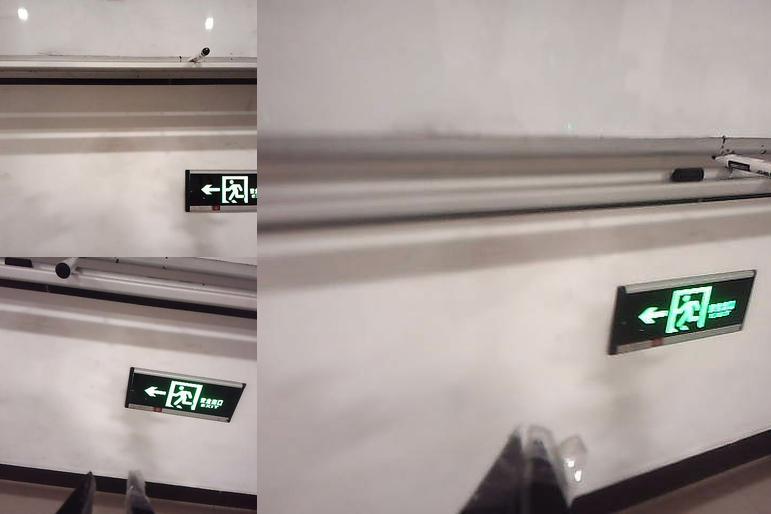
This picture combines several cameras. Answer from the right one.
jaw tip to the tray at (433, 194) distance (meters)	0.335
